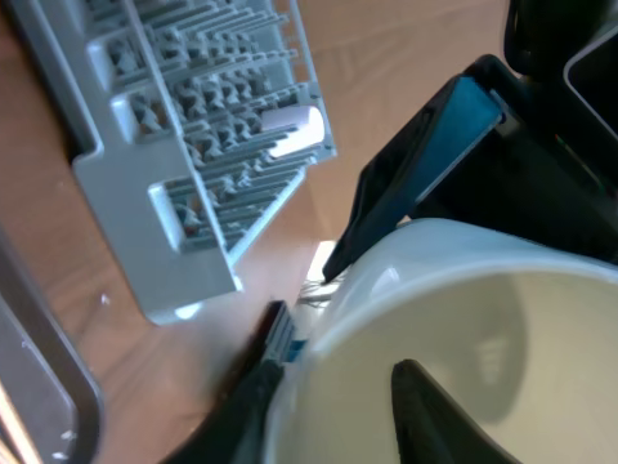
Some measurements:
Tell me the distance from the viewpoint to the spot at [413, 429].
~2.8 in
Please estimate how far the spot at [207, 222] lies from the spot at [247, 300].
~10.3 in
Given 8 in, is the spot at [193, 70] nearer the camera than that? (yes/no)
no
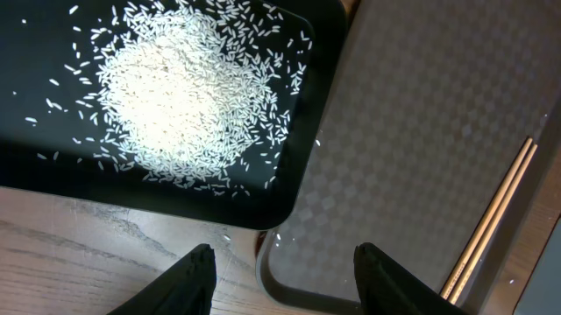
Tell me the distance from the viewpoint to the spot at [348, 82].
~10.3 in
Please estimate how far the spot at [210, 252] lies from the spot at [334, 221].
~8.2 in
Given 27 in, is the spot at [334, 221] nearer the camera than that? (yes/no)
yes
